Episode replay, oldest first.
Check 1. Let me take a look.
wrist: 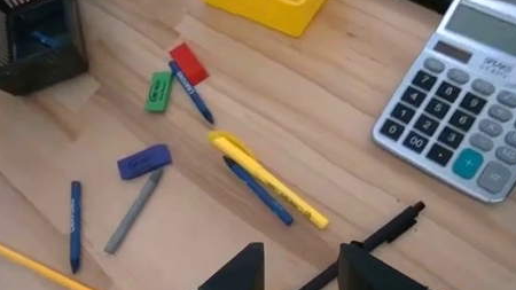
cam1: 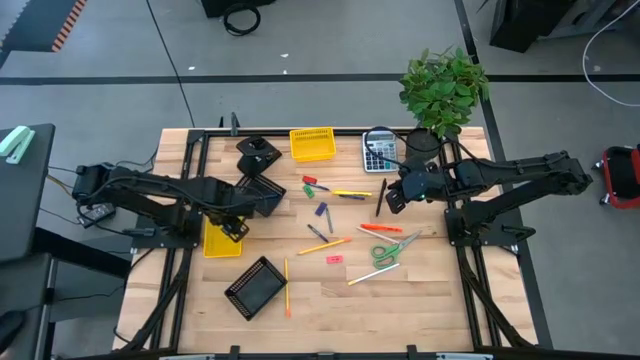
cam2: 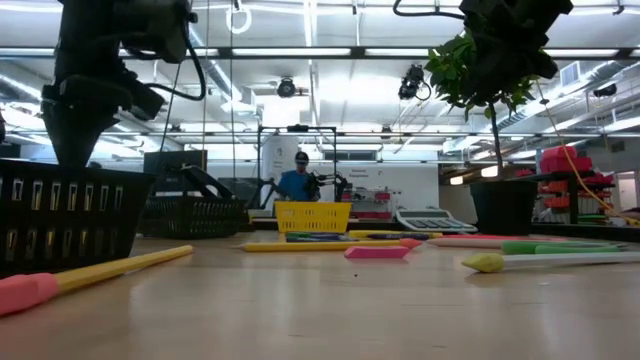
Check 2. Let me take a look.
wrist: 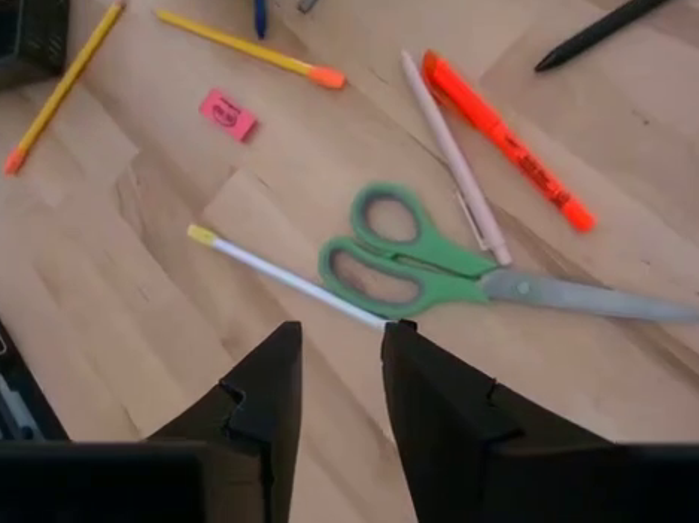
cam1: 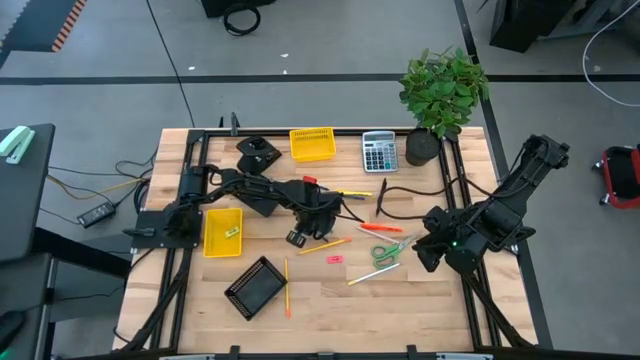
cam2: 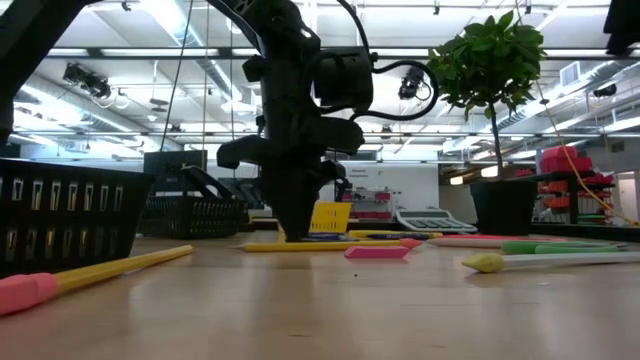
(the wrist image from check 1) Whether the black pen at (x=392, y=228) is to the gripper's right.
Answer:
Yes.
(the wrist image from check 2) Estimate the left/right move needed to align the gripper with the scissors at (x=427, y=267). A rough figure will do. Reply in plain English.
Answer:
The side-to-side move that centers the gripper on the scissors at (x=427, y=267) is 62 mm right.
